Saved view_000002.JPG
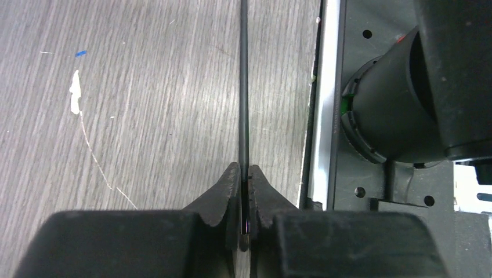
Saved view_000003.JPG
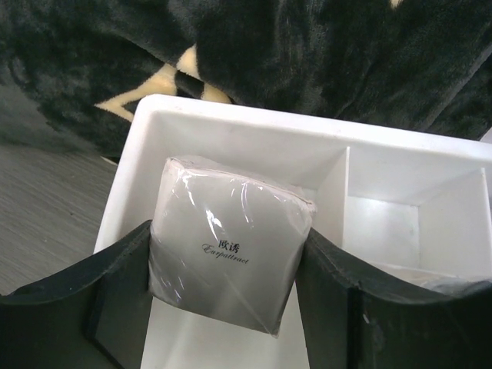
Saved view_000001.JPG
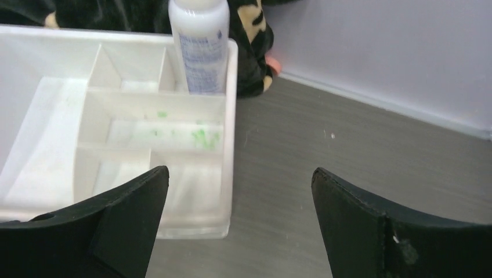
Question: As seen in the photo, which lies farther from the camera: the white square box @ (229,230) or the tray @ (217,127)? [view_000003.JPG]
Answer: The tray is further.

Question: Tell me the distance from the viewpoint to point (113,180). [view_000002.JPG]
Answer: About 6.0 inches.

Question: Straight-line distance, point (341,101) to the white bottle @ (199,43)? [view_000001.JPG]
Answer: I get 17.3 inches.

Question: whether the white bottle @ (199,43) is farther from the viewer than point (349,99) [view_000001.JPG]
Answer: No.

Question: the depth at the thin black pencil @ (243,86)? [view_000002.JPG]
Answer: Roughly 6.5 inches from the viewpoint.

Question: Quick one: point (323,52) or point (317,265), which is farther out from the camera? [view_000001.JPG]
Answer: Point (323,52), by depth.

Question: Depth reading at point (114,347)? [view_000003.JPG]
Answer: Maybe 3.5 inches.

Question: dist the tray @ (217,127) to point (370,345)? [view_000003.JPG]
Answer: I'd say 4.5 inches.

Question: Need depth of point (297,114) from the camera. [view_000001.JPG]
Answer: 20.6 inches from the camera.

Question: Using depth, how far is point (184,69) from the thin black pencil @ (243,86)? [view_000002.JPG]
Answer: That's roughly 1.6 inches.

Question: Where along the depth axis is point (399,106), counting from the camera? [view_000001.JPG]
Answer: It's 21.7 inches away.

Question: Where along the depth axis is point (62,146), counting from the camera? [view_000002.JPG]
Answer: The depth is 6.1 inches.

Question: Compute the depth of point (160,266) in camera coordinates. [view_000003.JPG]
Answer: Roughly 4.7 inches from the viewpoint.

